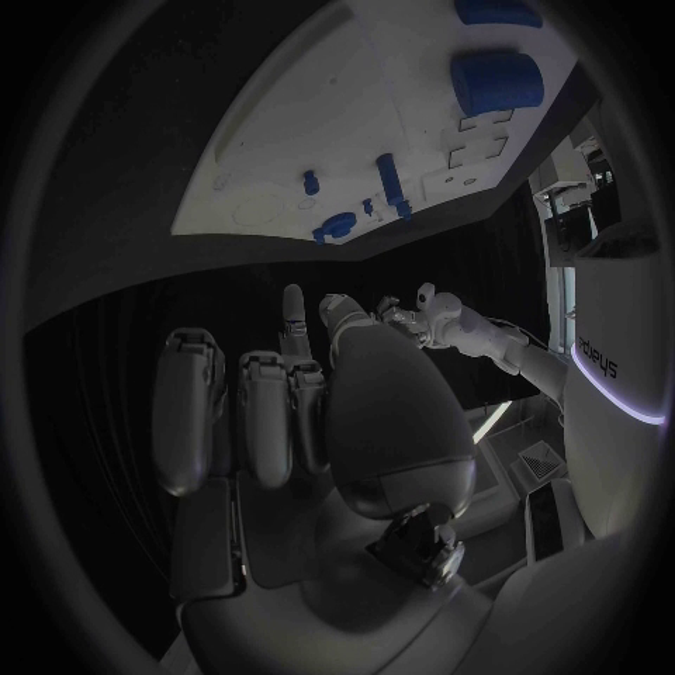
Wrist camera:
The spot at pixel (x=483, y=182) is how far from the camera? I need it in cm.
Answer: 22.6 centimeters
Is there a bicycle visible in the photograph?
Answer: No, there is not.
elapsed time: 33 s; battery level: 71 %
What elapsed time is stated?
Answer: 33 s
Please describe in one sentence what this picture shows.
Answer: A dim fisheye view shows a robotic hand in the foreground, a pale surface with blue objects above it, and a robot body with another arm to the right.
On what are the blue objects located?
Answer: On the pale, light-coloured surface.
